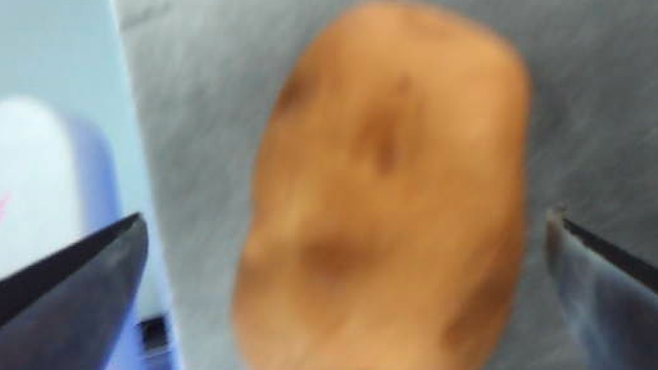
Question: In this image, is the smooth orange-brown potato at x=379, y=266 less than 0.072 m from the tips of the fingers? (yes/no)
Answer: Yes

